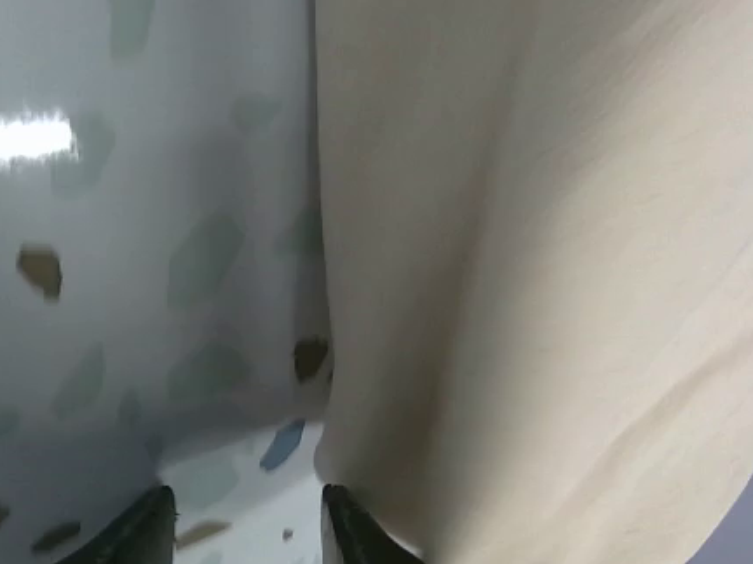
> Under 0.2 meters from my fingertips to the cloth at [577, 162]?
yes
